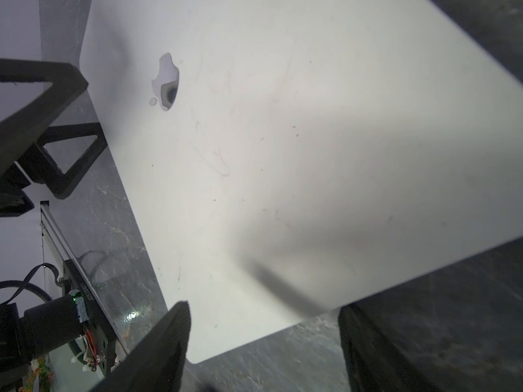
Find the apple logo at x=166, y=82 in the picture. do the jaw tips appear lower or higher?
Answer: lower
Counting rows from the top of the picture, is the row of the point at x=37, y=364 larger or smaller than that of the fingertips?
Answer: larger
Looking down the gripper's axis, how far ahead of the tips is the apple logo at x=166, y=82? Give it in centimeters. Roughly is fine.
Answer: about 9 centimeters
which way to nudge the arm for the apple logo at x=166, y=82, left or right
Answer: left
